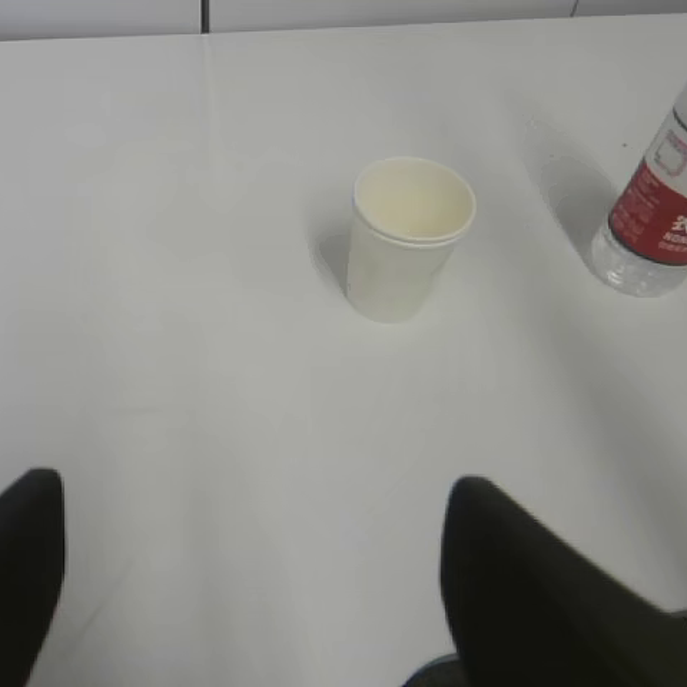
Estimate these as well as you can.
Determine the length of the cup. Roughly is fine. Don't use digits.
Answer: Ten centimetres
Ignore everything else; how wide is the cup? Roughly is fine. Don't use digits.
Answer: Six centimetres
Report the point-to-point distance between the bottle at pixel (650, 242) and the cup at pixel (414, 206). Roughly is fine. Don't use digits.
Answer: Fifteen centimetres
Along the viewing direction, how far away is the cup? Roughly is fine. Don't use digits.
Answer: Forty-one centimetres
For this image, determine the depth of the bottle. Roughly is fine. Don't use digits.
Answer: Forty-four centimetres
